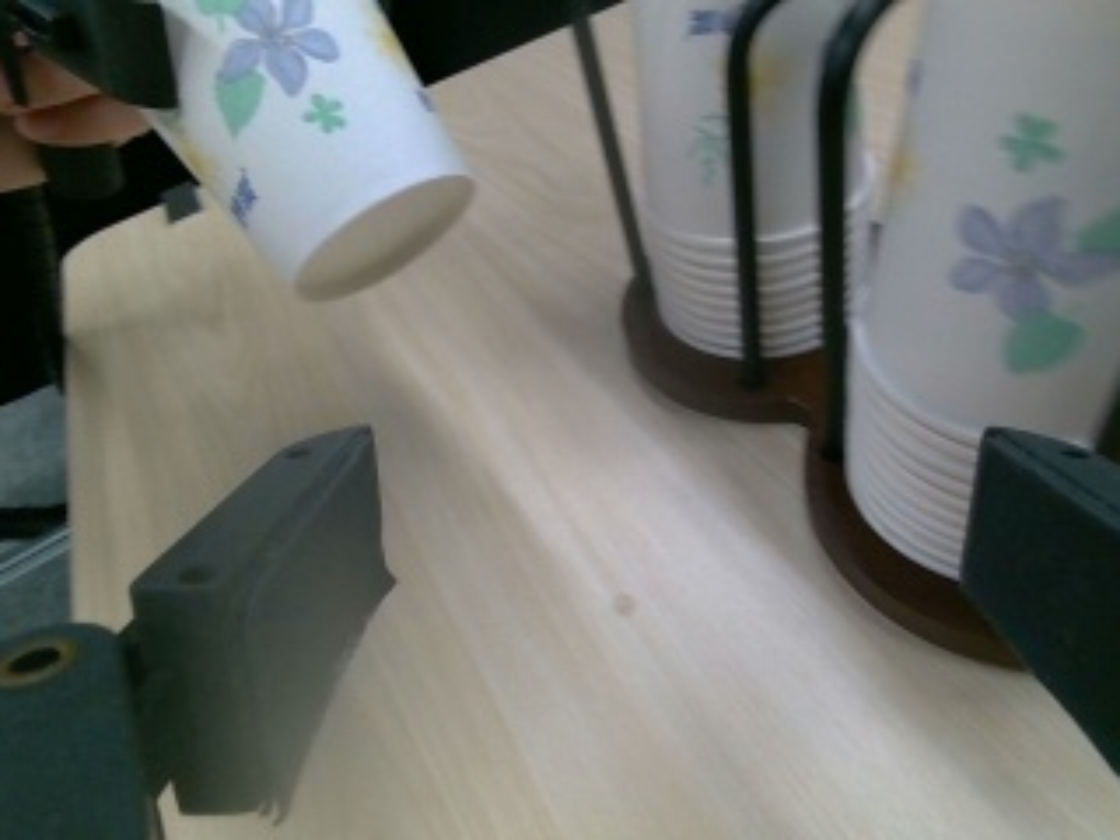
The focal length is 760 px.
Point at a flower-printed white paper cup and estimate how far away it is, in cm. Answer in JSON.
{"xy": [302, 131], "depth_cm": 16.4}
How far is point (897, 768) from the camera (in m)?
0.17
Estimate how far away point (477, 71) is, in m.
0.50
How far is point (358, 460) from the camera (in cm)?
9.0
